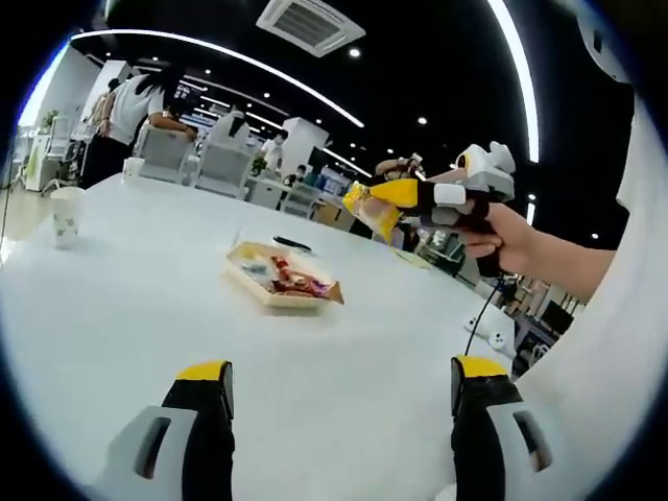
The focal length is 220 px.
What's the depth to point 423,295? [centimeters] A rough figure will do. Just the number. 78
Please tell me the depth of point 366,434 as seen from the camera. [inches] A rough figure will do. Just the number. 7
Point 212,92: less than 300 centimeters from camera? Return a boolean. false
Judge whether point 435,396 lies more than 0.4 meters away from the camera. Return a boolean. false
